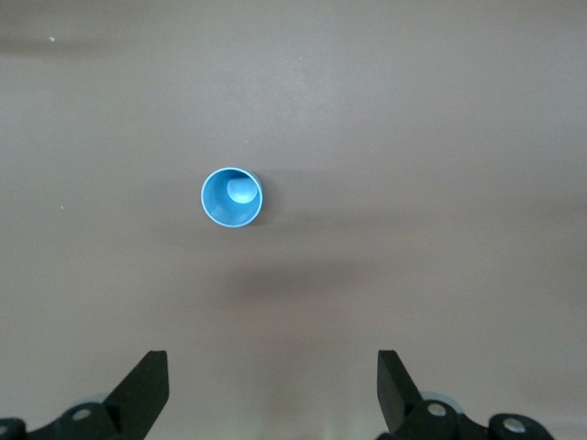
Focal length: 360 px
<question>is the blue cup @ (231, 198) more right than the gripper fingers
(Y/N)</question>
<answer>N</answer>
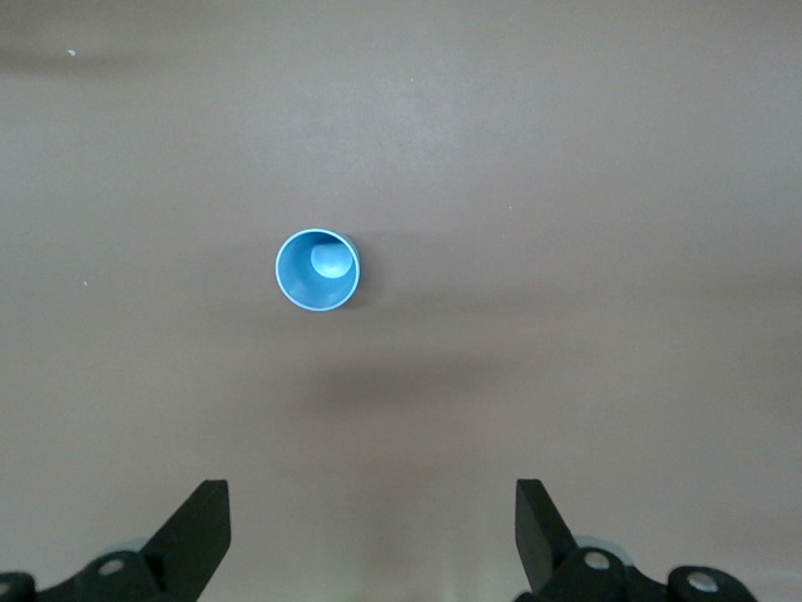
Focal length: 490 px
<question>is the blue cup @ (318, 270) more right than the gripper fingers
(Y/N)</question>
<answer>N</answer>
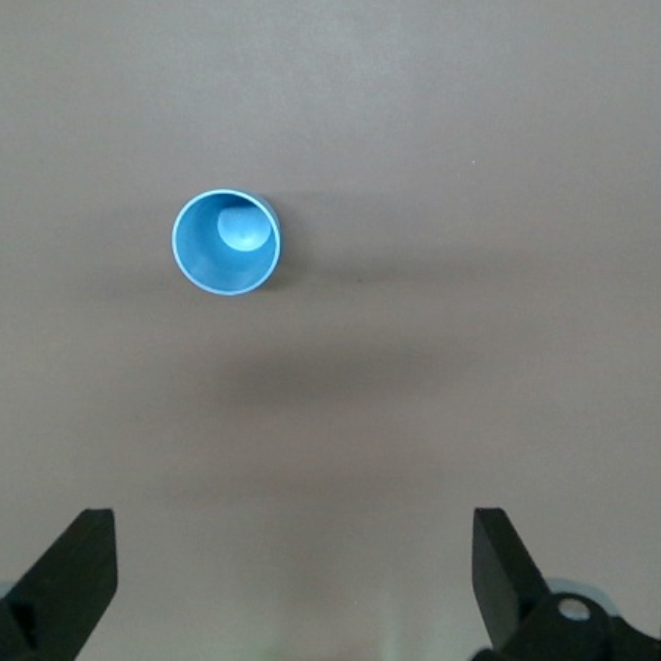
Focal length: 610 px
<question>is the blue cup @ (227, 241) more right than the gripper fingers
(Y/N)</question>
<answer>N</answer>
